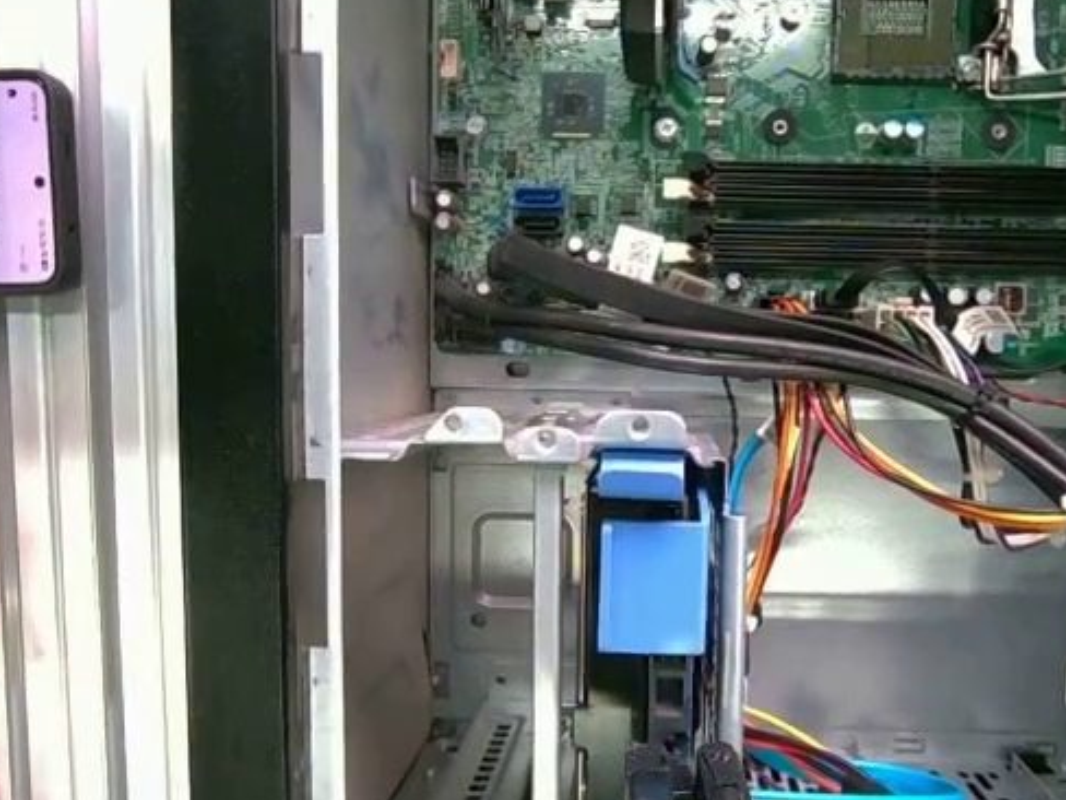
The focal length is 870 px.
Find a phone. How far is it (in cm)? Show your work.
Position in the image: (3, 123)
Endpoints: (6, 71), (6, 293)
Size in pixels = 293 - 71 = 222 px
Real size ≈ 7.9 cm
Depth = focal length · real size / size in pixels = 870 · 7.9 / 222 = 31.0 cm
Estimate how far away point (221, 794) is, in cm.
15.8
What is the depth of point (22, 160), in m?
0.31
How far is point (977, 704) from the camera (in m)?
0.33
